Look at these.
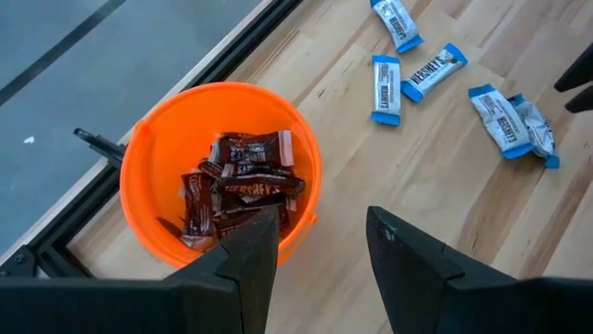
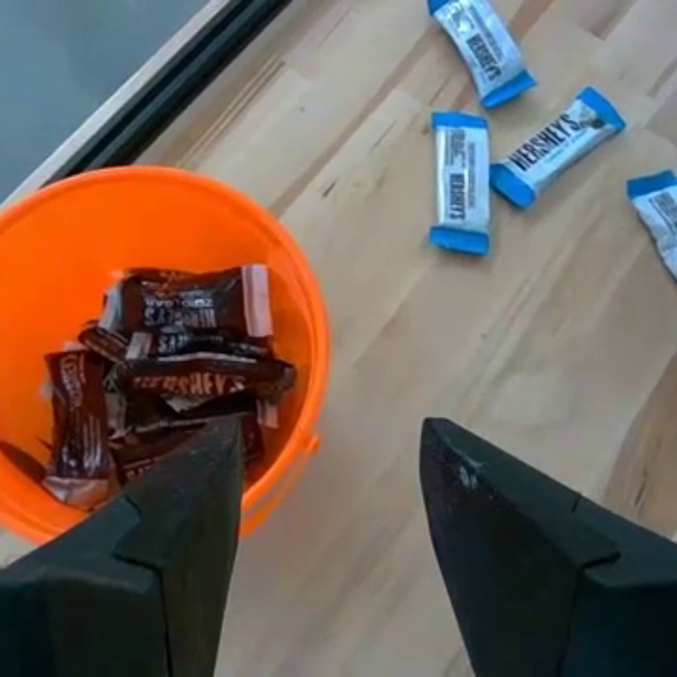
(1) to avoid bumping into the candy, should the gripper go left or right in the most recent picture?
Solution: Left
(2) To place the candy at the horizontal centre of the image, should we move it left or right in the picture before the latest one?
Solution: Left
